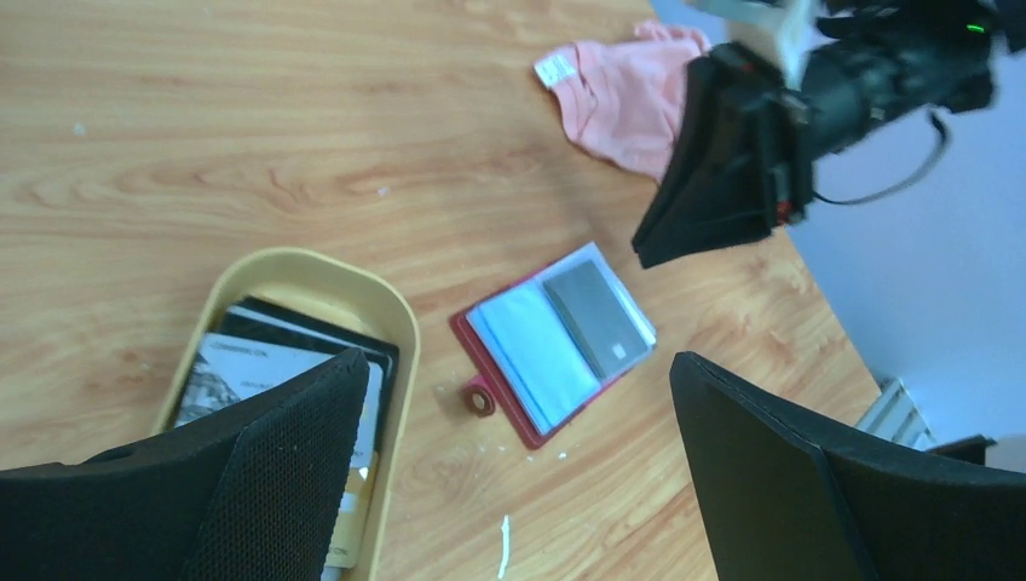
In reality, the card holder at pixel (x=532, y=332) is 0.099 m wide.
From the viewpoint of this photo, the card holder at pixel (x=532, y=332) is 0.367 m away.
